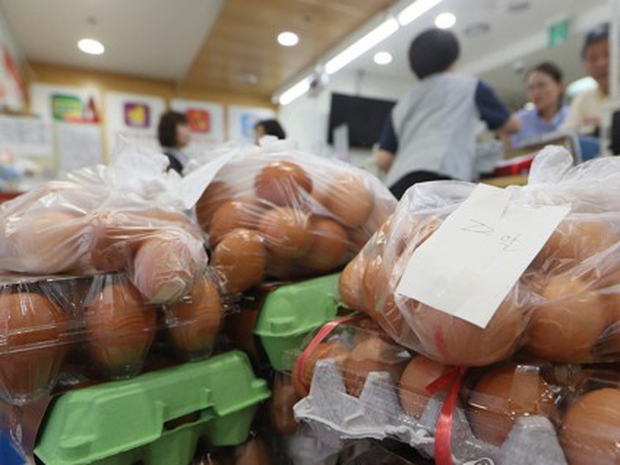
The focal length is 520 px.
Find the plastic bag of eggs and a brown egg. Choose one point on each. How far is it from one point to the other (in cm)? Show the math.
Plastic bag of eggs: pixel (287, 214), depth ≈ 44.0 cm
Brown egg: pixel (467, 334), depth ≈ 26.9 cm
Offset across the image ≈ 13.8 cm
Depth offset = 44.0 − 26.9 = 17.1 cm
Distance = √(offset across the image² + depth offset²) = √(13.8² + 17.1²) = 22.0 cm
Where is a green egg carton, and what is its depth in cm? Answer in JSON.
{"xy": [142, 418], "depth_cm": 35.0}
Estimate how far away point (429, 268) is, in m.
0.292
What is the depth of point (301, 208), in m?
0.457
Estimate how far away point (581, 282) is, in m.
0.284
